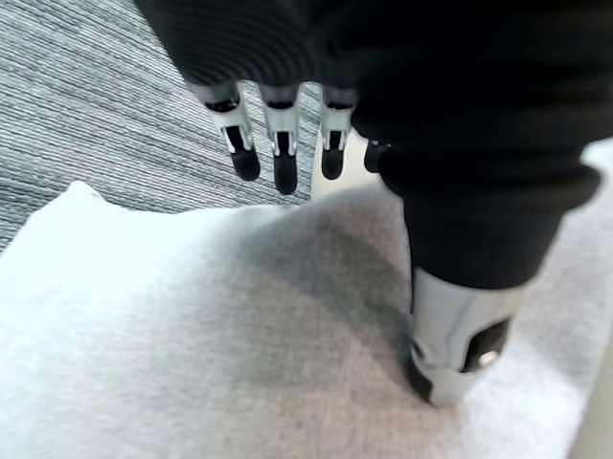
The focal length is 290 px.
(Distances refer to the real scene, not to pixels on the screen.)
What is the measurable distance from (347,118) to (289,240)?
0.067 metres

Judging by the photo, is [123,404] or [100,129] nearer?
[123,404]

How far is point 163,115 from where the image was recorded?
13.46 inches

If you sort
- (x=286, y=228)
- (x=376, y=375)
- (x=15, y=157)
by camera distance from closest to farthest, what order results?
1. (x=376, y=375)
2. (x=286, y=228)
3. (x=15, y=157)

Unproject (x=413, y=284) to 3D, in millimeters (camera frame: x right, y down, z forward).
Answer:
(27, 13, 79)

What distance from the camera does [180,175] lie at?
340mm

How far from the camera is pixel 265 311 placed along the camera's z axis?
9.9cm

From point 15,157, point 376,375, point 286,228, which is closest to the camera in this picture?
point 376,375

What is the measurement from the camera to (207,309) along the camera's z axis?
0.339ft

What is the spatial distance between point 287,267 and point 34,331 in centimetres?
11.1

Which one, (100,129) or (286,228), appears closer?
(286,228)

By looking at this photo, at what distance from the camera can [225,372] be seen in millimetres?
89

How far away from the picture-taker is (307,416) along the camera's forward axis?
8.3 cm

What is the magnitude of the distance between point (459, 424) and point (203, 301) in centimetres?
9.0

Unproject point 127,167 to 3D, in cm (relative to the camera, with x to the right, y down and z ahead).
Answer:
(-20.0, -7.4, 31.0)

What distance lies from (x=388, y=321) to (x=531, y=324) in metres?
0.046

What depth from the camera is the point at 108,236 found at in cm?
15.5

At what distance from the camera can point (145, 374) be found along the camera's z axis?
0.307 feet

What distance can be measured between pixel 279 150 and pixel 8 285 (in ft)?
0.521

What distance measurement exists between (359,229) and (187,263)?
0.071 m

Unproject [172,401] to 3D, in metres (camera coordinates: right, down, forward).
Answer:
(-0.043, 0.050, 0.088)

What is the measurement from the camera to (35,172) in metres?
0.267

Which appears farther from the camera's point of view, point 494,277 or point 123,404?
point 123,404
